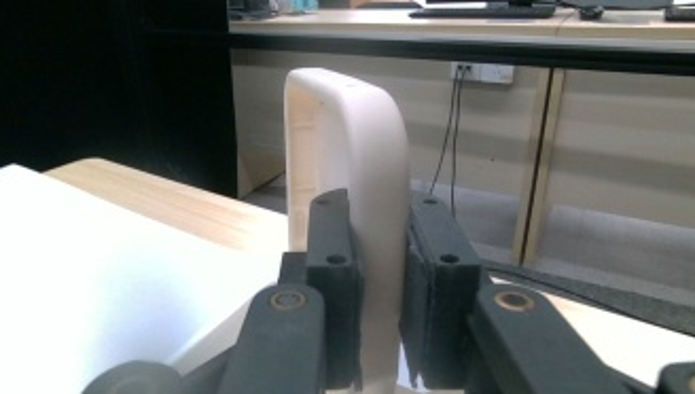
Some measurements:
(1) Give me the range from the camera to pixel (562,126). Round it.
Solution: about 1.2 m
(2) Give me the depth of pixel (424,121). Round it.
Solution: about 1.4 m
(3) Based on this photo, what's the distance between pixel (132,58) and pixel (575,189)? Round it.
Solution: about 1.4 m
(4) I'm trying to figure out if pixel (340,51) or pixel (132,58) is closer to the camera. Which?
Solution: pixel (340,51)
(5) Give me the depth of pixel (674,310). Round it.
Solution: about 1.3 m
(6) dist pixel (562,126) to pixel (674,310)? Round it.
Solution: about 0.6 m
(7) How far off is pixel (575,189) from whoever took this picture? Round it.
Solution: about 1.3 m
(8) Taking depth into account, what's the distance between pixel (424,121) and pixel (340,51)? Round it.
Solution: about 0.4 m
